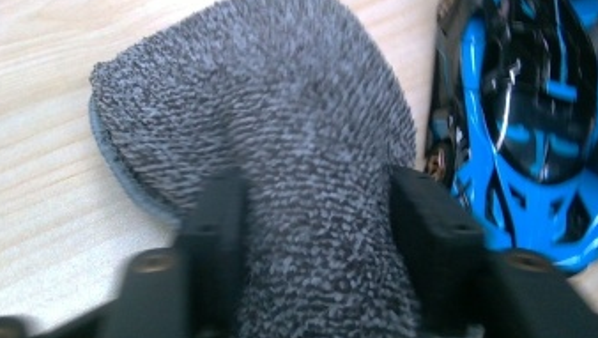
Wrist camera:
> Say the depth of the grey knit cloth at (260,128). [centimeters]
8.6 cm
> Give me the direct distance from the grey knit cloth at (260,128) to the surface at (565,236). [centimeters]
11.4 cm
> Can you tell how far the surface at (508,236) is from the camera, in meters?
0.131 m
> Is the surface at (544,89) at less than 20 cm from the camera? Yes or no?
Yes
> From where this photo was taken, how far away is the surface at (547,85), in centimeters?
14.1 cm
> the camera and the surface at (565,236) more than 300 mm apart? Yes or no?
No
